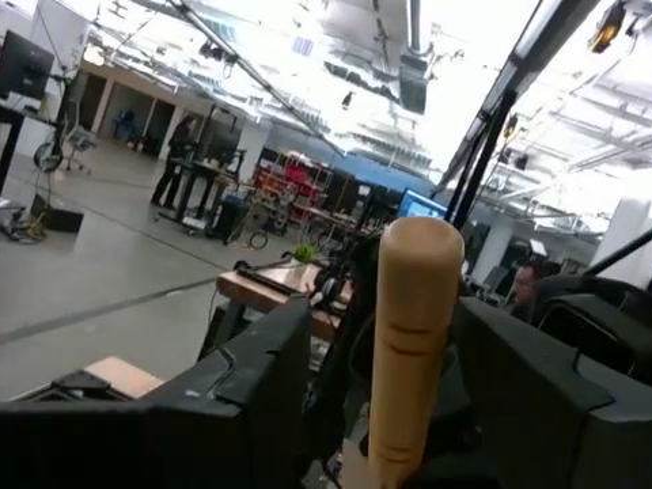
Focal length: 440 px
- In this image, which is closer: the point at (48, 219) or the point at (26, 178)?
= point at (48, 219)
- In this image, which is closer: the point at (106, 313) or the point at (249, 239)?
= point at (106, 313)
- In this image, which is closer: the point at (144, 338) or the point at (193, 171)?
= point at (144, 338)
- what is distance between the point at (249, 239) and the point at (26, 178)
Report lengths in meters. Leave out the unit.
= 2.70
- What depth would a depth sensor at the camera report for the point at (33, 277) (meters)? Leave out the unit.
= 3.59
